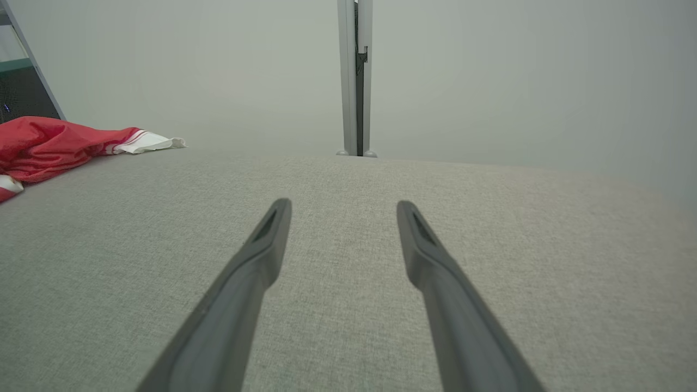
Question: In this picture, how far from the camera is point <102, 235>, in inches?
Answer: It's about 10.6 inches away.

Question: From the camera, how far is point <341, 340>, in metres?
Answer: Depth: 0.175 metres.

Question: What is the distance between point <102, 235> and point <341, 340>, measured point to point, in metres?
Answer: Roughly 0.272 metres.

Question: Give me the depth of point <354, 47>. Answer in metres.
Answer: Roughly 0.617 metres.

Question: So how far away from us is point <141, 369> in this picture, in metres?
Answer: Around 0.164 metres.

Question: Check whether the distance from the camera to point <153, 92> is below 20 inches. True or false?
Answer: False.

